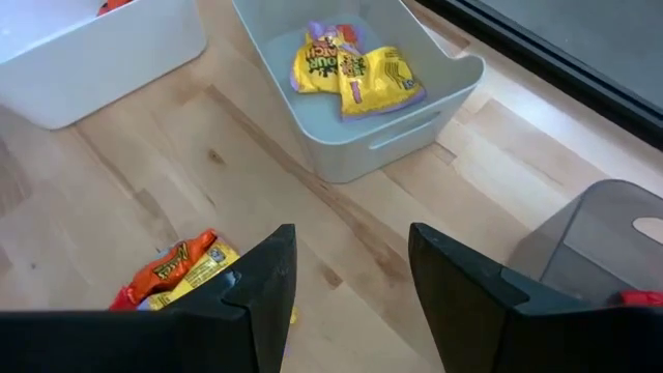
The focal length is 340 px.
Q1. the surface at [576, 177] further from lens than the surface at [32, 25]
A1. no

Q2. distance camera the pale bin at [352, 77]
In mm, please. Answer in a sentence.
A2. The pale bin at [352, 77] appears at a camera distance of 306 mm.

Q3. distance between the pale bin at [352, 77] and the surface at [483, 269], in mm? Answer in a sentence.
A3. The distance of the pale bin at [352, 77] from the surface at [483, 269] is about 258 mm.

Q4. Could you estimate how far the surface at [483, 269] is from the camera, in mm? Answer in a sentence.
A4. The camera is separated from the surface at [483, 269] by 76 mm.

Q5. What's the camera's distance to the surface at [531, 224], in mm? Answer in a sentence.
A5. The z-distance from the camera to the surface at [531, 224] is 268 mm.

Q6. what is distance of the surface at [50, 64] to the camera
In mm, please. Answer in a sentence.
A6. The distance between the camera and the surface at [50, 64] comes out to 261 mm.

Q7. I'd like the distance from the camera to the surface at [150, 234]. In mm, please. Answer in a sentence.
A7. The surface at [150, 234] lies at roughly 271 mm from the camera.

